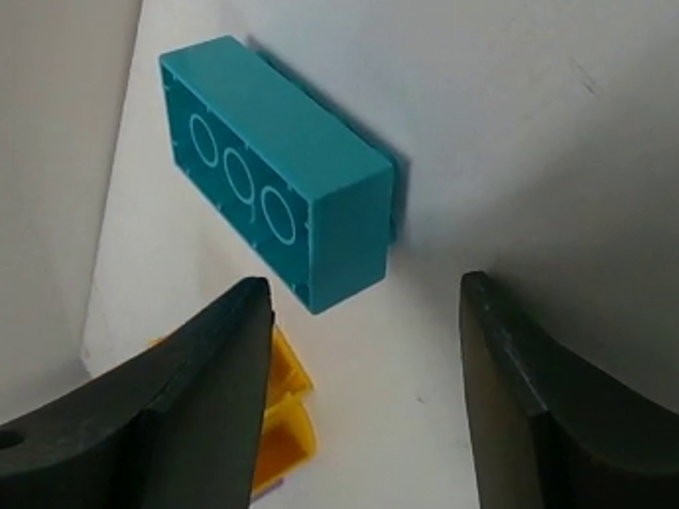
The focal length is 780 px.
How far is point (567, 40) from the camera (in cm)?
11.1
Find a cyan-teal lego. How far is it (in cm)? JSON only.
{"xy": [296, 181], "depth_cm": 14.6}
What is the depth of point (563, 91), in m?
0.115
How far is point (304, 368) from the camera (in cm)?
24.7
